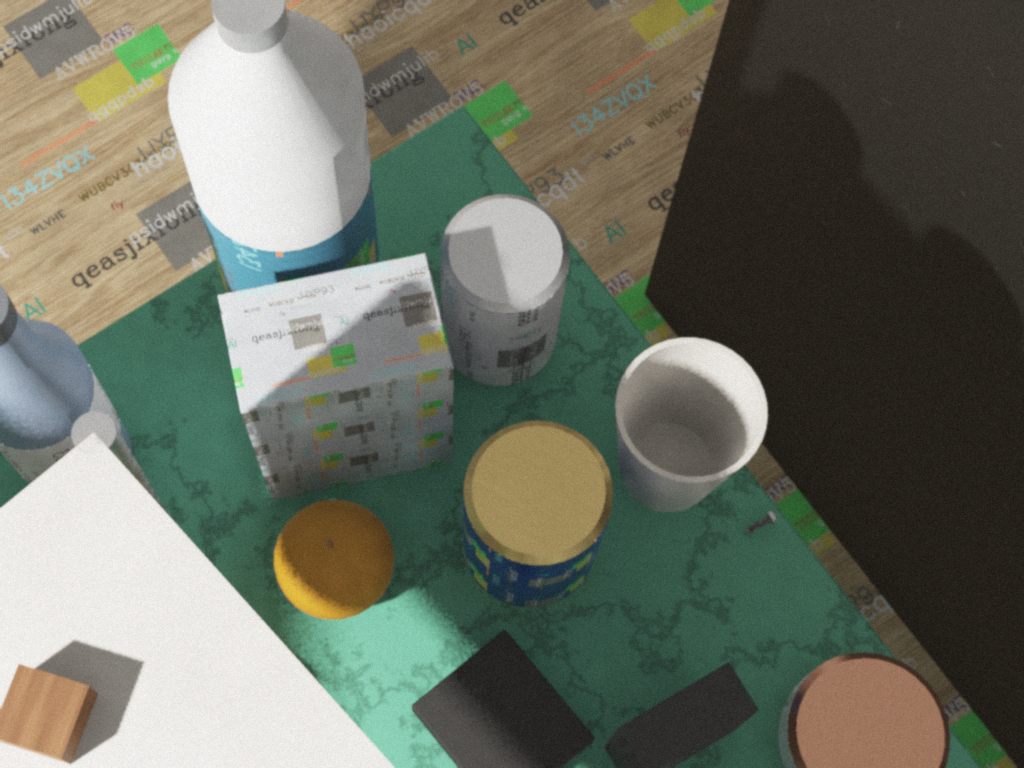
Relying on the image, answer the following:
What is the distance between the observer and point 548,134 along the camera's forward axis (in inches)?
70.49

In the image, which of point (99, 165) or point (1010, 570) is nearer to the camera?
point (1010, 570)

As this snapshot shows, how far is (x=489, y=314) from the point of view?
0.890 metres

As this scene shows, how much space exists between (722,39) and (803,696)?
0.539 m

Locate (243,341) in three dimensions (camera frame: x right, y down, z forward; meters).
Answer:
(-0.127, -0.020, 0.834)

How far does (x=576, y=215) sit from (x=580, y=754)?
906 millimetres

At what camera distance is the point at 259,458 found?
89.5 centimetres

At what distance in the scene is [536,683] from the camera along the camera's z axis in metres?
0.924

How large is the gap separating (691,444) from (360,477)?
0.611 feet

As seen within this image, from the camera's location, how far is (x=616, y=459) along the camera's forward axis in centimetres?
98.7

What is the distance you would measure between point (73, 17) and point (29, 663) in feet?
4.230

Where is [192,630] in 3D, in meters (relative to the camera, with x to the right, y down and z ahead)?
(-0.119, 0.092, 0.656)

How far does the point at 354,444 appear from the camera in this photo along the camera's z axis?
2.987ft

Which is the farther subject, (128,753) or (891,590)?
(891,590)

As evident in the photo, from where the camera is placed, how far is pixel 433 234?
1.028 m

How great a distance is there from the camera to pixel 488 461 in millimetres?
870

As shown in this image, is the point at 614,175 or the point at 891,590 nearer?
the point at 891,590
